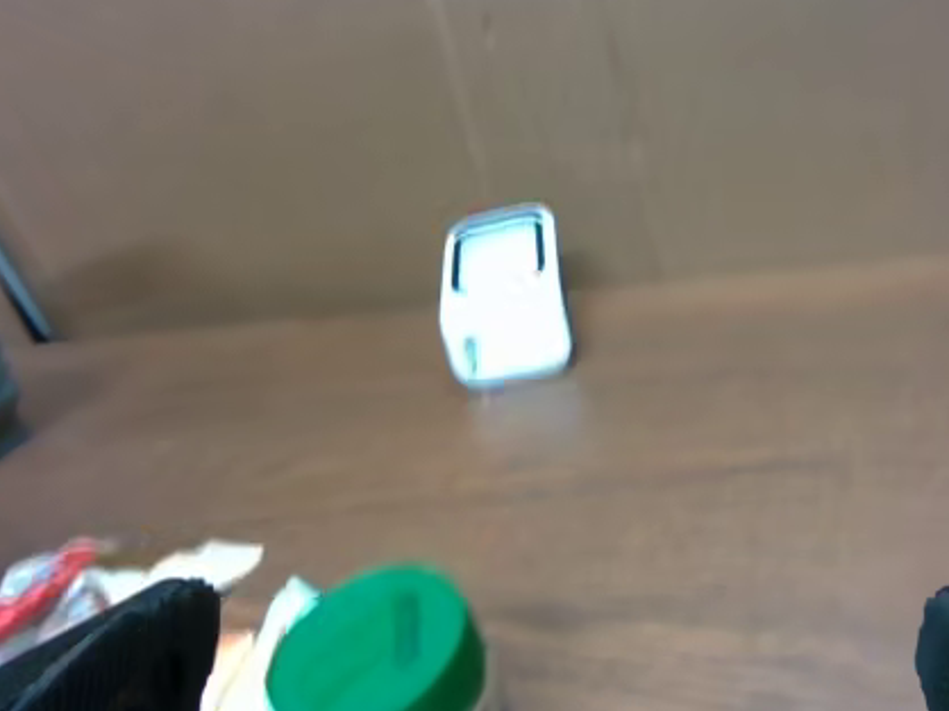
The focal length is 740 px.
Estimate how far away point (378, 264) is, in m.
0.741
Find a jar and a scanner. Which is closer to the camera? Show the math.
Jar: pixel (378, 648), depth ≈ 22.8 cm
Scanner: pixel (502, 294), depth ≈ 53.0 cm
Comparison: 22.8 < 53.0
Closer: jar
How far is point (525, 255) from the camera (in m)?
0.554
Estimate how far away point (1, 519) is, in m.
0.542
